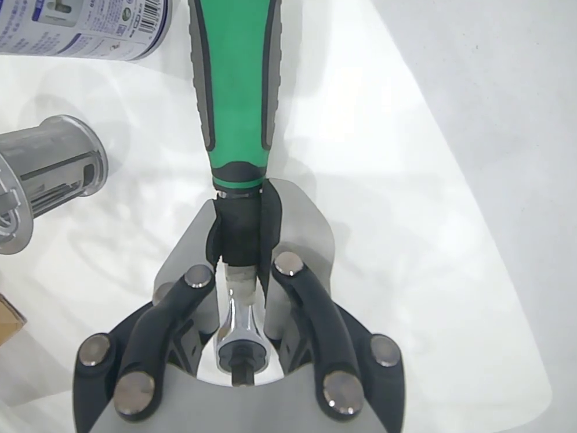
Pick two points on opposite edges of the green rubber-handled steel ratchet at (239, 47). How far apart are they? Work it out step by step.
True span ≈ 2.8 cm
Opposite edges: (192, 47), (280, 47)
Span in pixels = 280 - 192 = 88 px
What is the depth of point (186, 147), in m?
0.137
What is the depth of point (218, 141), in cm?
9.7
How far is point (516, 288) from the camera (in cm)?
12.8
